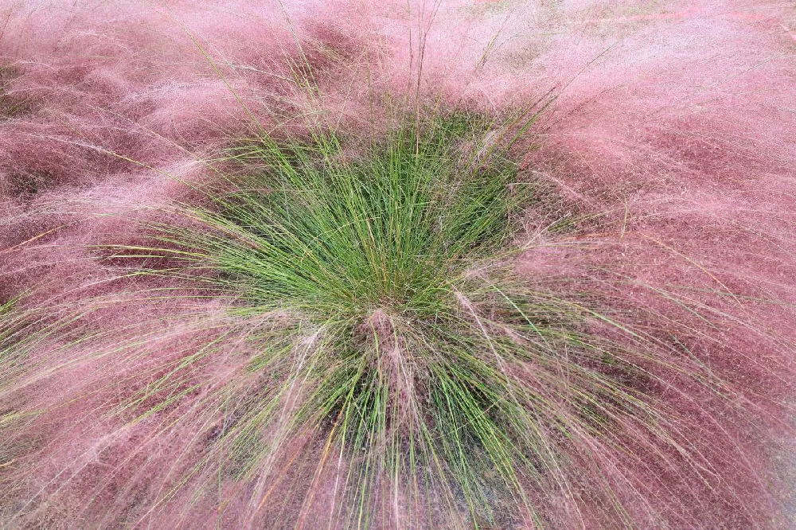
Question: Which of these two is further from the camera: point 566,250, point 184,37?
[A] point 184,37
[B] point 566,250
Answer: [A] point 184,37

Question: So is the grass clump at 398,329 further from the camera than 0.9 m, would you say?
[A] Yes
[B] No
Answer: [A] Yes

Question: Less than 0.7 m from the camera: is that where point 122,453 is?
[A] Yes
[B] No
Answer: [B] No

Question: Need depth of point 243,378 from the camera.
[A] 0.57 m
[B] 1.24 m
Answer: [B] 1.24 m

